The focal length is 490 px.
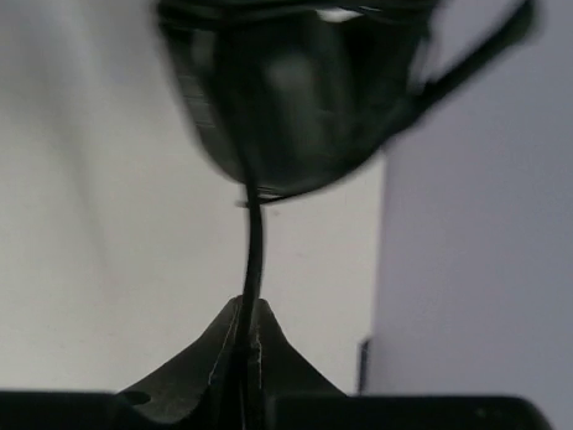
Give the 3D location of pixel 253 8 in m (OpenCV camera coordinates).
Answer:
(-0.011, -0.069, 0.166)

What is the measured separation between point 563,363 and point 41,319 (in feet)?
1.897

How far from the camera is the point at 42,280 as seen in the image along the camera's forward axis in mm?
308

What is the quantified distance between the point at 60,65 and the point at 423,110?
211 millimetres

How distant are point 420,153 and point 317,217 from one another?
0.161 metres

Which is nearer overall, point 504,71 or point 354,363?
point 504,71

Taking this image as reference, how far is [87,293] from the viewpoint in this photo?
0.337m

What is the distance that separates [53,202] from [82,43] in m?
0.099

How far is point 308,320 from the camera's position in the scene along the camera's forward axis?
0.597 meters

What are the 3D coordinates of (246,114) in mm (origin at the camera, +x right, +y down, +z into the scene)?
(-14, -36, 179)

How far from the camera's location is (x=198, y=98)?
0.181 meters

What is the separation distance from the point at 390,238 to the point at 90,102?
1.526ft

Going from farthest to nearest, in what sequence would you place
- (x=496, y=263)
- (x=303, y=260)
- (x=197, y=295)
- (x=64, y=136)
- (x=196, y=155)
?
(x=496, y=263) → (x=303, y=260) → (x=197, y=295) → (x=196, y=155) → (x=64, y=136)

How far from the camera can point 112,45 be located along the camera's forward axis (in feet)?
1.030

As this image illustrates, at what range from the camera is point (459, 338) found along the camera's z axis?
66.0 cm

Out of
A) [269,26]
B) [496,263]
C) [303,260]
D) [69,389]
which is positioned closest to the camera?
[269,26]

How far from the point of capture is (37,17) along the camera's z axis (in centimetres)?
27.5

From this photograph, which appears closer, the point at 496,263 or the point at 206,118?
the point at 206,118

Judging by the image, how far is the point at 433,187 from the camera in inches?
24.17

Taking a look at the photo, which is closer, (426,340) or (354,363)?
(426,340)

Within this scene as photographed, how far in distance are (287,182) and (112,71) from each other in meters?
0.184

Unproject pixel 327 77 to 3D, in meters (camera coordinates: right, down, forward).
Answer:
(0.015, -0.050, 0.181)

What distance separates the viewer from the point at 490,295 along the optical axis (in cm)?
61.2
